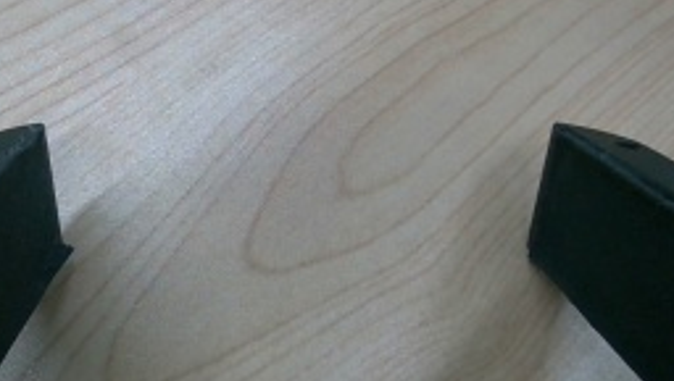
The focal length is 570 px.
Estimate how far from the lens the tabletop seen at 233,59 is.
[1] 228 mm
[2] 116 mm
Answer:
2
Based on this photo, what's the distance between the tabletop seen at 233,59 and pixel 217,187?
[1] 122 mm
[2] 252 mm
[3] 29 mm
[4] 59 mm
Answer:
3
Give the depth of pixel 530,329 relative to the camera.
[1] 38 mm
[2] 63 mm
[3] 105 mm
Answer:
3
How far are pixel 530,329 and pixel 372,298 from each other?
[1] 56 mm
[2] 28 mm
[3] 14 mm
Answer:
2
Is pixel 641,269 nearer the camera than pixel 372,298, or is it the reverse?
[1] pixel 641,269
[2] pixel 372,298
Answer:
1
